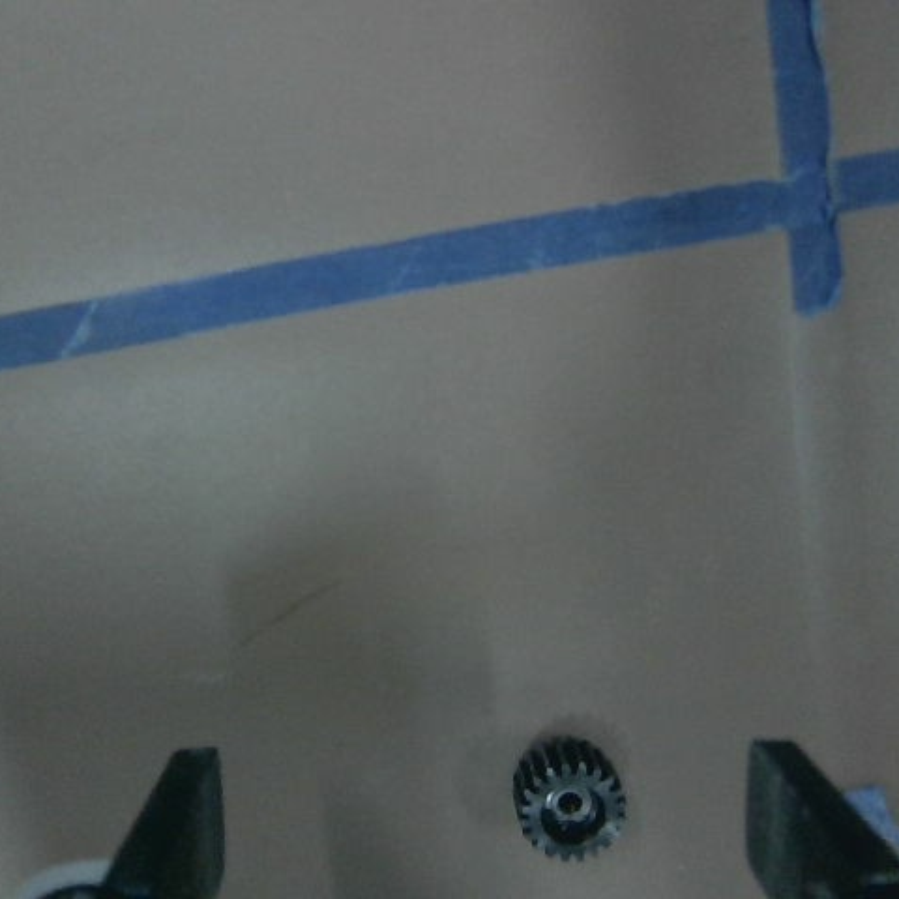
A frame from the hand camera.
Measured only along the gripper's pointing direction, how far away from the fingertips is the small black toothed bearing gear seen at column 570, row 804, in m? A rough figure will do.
0.02 m.

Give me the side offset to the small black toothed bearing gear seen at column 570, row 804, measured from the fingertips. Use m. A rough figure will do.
0.02 m right.

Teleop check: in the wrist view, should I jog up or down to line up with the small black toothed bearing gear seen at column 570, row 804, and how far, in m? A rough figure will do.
0.02 m down.

